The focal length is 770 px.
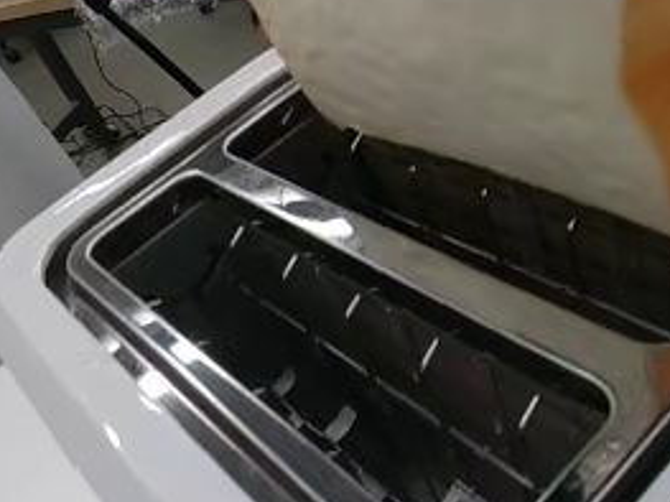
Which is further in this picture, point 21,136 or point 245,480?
point 21,136

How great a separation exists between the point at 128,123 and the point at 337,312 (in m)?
3.554

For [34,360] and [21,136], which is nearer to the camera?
[34,360]

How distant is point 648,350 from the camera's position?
0.128 metres

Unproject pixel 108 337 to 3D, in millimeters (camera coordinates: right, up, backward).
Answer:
(-53, -20, -181)

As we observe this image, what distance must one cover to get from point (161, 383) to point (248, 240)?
0.058 m

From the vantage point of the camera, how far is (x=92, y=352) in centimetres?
17.6

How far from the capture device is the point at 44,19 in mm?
1999

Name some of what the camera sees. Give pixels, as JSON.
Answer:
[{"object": "bread", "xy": [487, 64]}]

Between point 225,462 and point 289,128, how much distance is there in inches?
4.64

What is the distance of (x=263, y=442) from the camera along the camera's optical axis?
0.142m

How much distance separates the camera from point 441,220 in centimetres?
22.7

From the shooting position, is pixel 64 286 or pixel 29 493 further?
pixel 29 493

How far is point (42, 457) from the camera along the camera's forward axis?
19.90 inches

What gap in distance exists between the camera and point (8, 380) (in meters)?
0.578

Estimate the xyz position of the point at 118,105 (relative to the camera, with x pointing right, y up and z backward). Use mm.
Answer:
(-1009, 678, -3621)

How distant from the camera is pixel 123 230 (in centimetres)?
21.0
